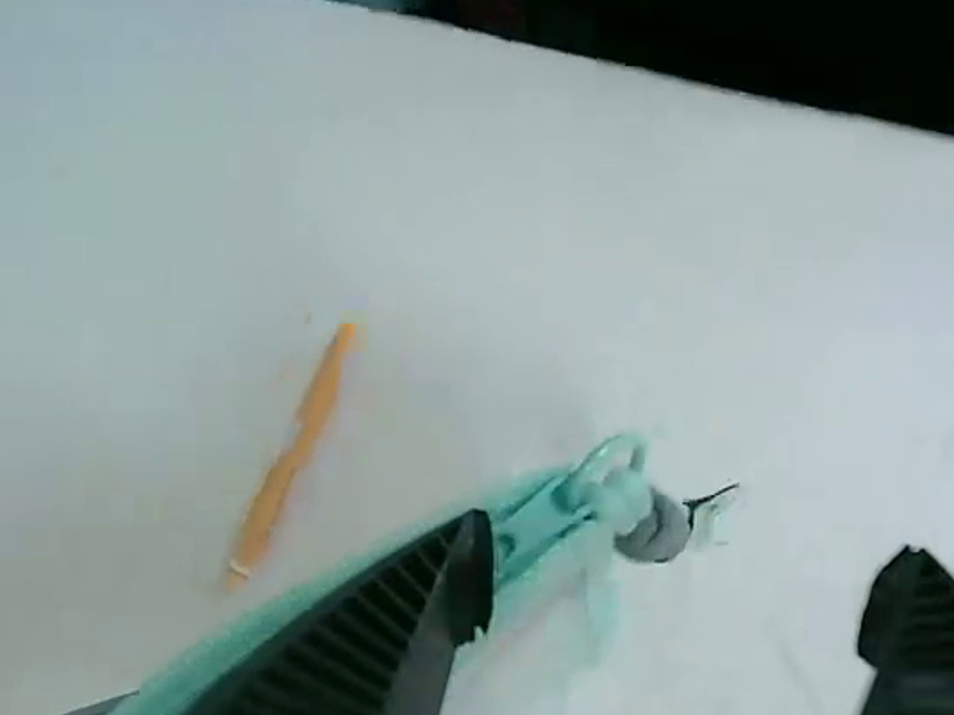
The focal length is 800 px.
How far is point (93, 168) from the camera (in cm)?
40.6
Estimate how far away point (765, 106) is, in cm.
38.7
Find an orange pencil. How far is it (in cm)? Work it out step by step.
Pixel: (318, 401)
Endpoints: (230, 591), (351, 326)
Size in the image = sqrt((351 - 230)^2 + (591 - 326)^2) = 291 px
Real size ≈ 12.7 cm
Distance = focal length * real size / size in the image = 800 * 12.7 / 291 = 34.9 cm
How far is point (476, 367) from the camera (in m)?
0.363
